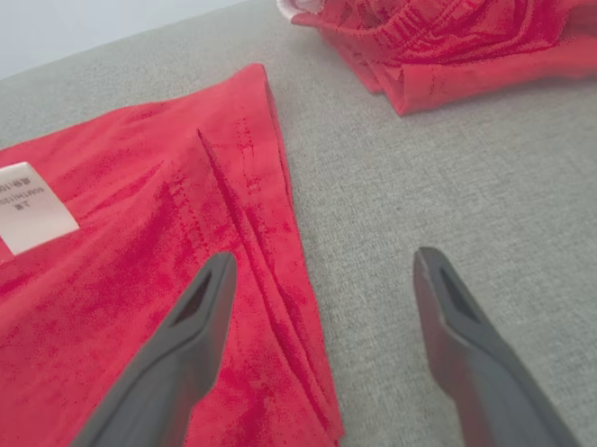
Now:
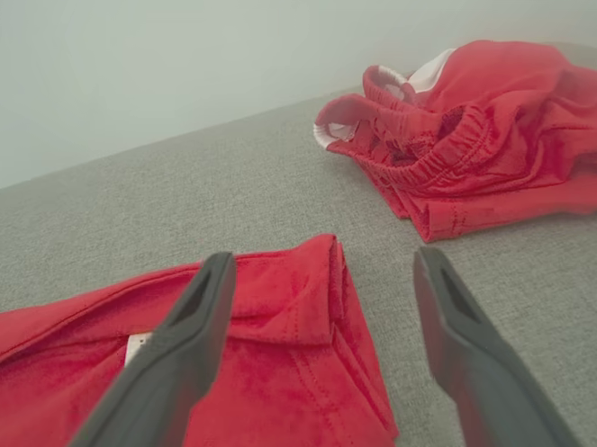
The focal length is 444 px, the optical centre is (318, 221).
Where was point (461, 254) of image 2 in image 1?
[439, 126]
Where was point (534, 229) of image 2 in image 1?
[519, 98]
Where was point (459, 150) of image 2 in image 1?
[438, 3]
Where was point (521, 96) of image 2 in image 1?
out of view
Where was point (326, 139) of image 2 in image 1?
[291, 11]
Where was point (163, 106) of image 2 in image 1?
[120, 6]
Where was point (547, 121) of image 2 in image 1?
out of view
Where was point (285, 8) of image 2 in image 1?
out of view
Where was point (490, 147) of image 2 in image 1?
out of view
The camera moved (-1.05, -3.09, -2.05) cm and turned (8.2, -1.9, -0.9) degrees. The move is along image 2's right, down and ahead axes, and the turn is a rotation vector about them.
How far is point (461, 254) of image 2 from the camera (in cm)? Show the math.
In image 1: (439, 126)
Lens distortion: small
Without the rotation = (439, 126) rotated by (-8.2, 1.9, 0.9) degrees = (453, 192)
Shift in y = 192 - 254 = -62 px
Pixels from centre = 192 - 221 = -29 px
Depth = (focal length * move down - pixels from centre * move ahead) / shift = (444 * (-3.09) - (-29) * (-2.05)) / (-62) = (-1371.96 - 59.45) / (-62) = -1431.41 / (-62) = 23.1 cm
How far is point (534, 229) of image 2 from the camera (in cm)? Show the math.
In image 1: (519, 98)
Lens distortion: small
Without the rotation = (519, 98) rotated by (-8.2, 1.9, 0.9) degrees = (532, 166)
Shift in y = 166 - 229 = -63 px
Pixels from centre = 166 - 221 = -55 px
Depth = (focal length * move down - pixels from centre * move ahead) / shift = (444 * (-3.09) - (-55) * (-2.05)) / (-63) = (-1371.96 - 112.75) / (-63) = -1484.71 / (-63) = 23.6 cm
